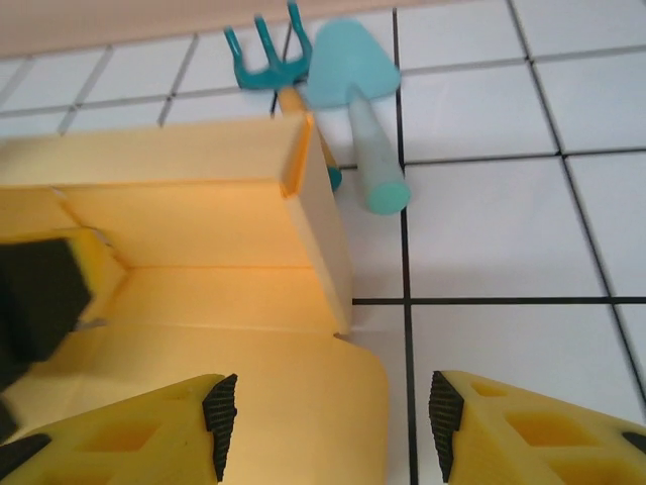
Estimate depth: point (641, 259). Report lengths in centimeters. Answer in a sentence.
From the lens, point (641, 259) is about 20.5 cm away.

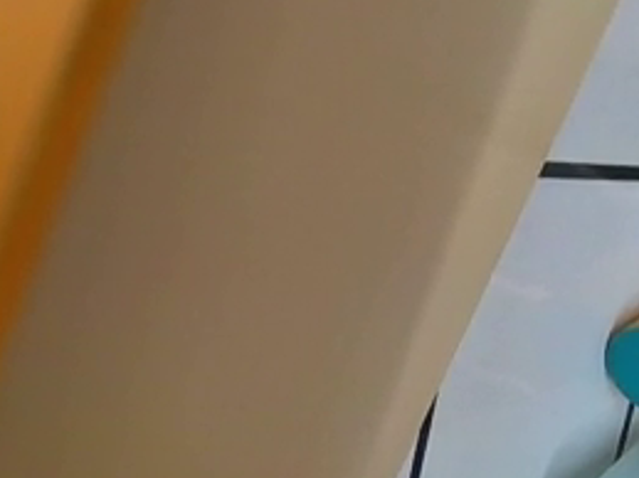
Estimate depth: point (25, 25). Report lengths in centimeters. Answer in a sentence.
From the lens, point (25, 25) is about 12.9 cm away.

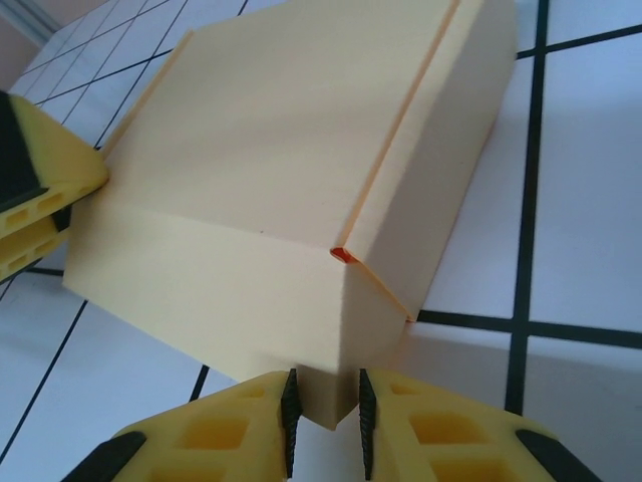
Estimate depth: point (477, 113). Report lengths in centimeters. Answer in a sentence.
From the lens, point (477, 113) is about 11.9 cm away.

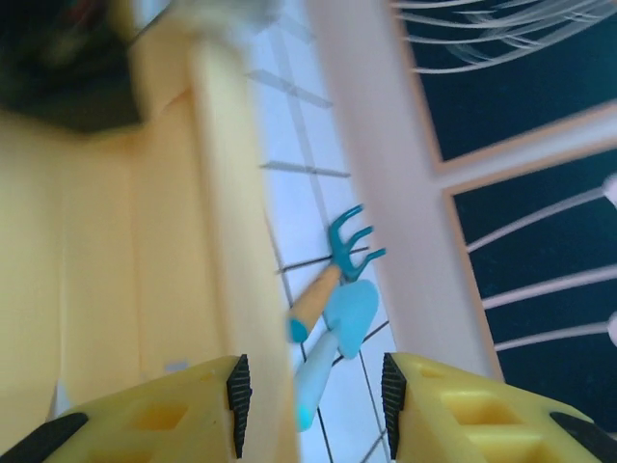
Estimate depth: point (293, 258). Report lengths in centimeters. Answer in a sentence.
From the lens, point (293, 258) is about 35.6 cm away.

